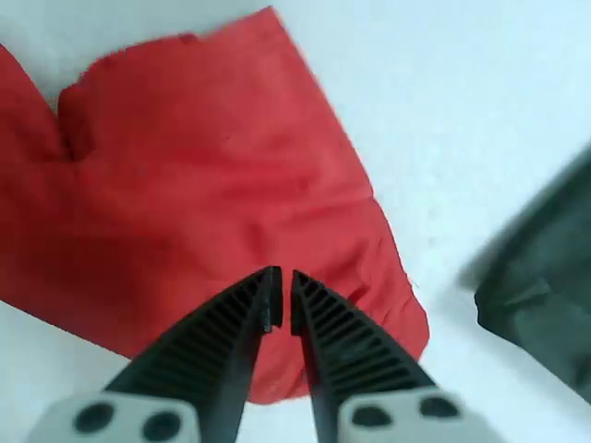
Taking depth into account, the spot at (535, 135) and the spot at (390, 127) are 7 centimeters apart.
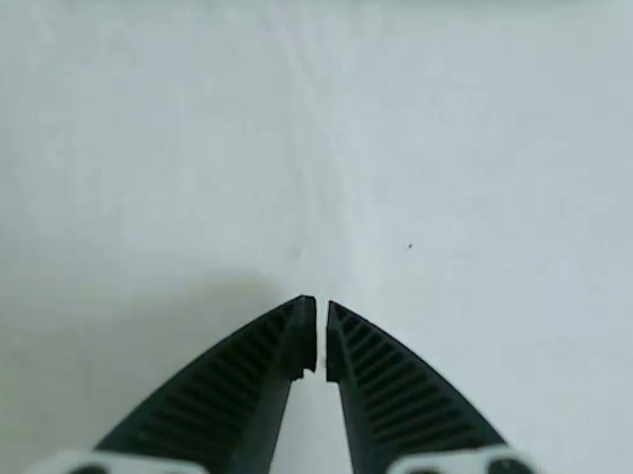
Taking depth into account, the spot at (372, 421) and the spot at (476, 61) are 12 centimeters apart.
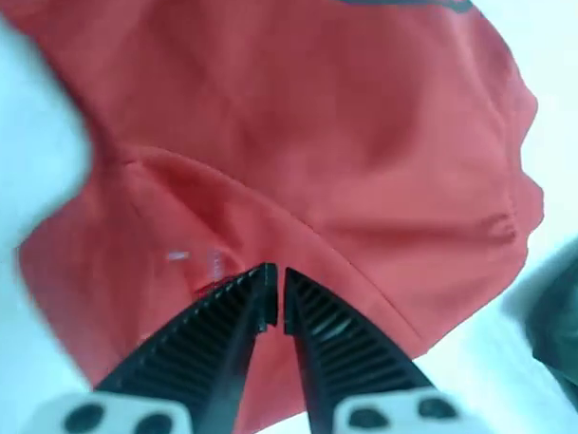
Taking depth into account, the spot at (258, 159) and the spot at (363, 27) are 7 centimeters apart.
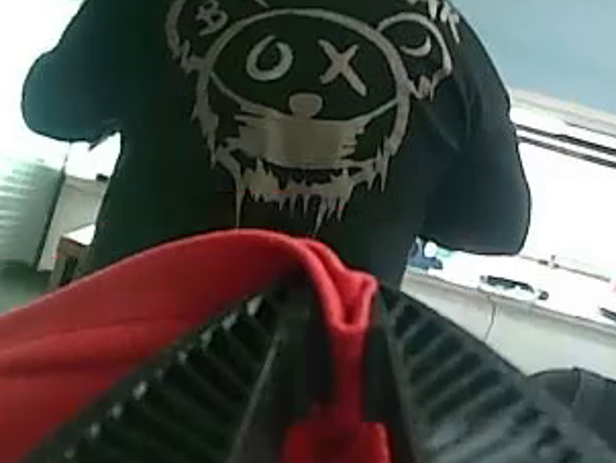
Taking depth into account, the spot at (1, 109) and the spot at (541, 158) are 131 centimeters apart.
